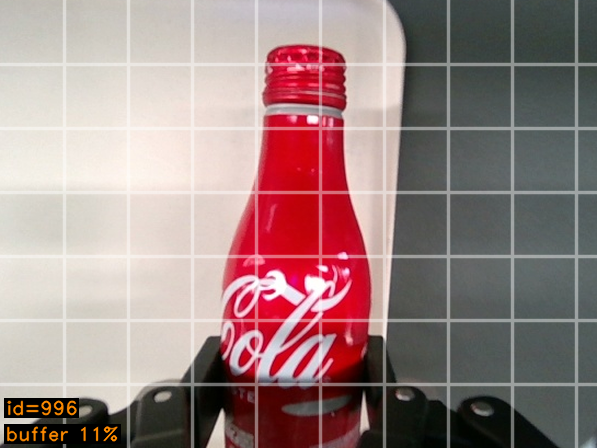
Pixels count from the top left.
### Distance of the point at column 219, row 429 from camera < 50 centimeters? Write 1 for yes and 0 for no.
1

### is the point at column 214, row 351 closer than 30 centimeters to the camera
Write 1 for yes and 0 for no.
1

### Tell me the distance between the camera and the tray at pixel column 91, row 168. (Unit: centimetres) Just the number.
24.0

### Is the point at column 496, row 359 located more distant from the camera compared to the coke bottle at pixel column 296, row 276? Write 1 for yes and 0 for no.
1

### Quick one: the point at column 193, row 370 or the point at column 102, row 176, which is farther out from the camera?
point at column 102, row 176

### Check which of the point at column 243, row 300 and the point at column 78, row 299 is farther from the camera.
point at column 78, row 299

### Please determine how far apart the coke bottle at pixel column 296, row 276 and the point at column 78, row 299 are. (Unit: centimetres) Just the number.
18.4

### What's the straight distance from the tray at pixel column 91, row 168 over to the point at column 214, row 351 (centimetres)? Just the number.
15.2

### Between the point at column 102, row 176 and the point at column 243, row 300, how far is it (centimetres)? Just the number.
15.5

